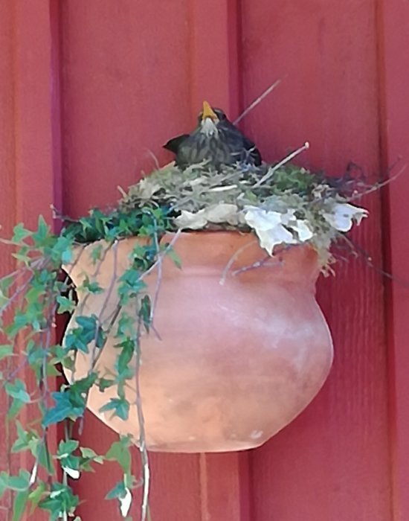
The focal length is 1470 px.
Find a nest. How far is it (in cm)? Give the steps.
Location: (251, 204)
Opposite edges: (122, 190), (365, 215)
Size in pixels = √((365 − 122)² + (215 − 190)²) = 244 px
Physical size ≈ 27.1 cm
Distance from the camera = focal length × physical size ÷ size in pixels = 1470 × 27.1 ÷ 244 = 163.3 cm
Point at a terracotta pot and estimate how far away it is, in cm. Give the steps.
Location: (218, 343)
Opposite edges: (88, 406), (314, 296)
Size in pixels = √((314 − 88)² + (406 − 296)²) = 251 px
Physical size ≈ 26.6 cm
Distance from the camera = focal length × physical size ÷ size in pixels = 1470 × 26.6 ÷ 251 = 155.8 cm
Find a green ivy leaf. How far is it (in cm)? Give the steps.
Location: (64, 408)
Opposite edges: (42, 421), (82, 397)
Size in pixels = √((82 − 42)² + (421 − 397)²) = 47 px
Physical size ≈ 4.5 cm
Distance from the camera = focal length × physical size ÷ size in pixels = 1470 × 4.5 ÷ 47 = 140.7 cm
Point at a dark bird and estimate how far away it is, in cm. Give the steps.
Location: (213, 143)
Opposite edges: (169, 140), (255, 145)
Size in pixels = √((255 − 169)² + (145 − 140)²) = 86 px
Physical size ≈ 10.2 cm
Distance from the camera = focal length × physical size ÷ size in pixels = 1470 × 10.2 ÷ 86 = 174.3 cm
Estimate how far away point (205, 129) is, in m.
1.73
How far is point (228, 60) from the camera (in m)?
1.79
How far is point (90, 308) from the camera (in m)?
1.58
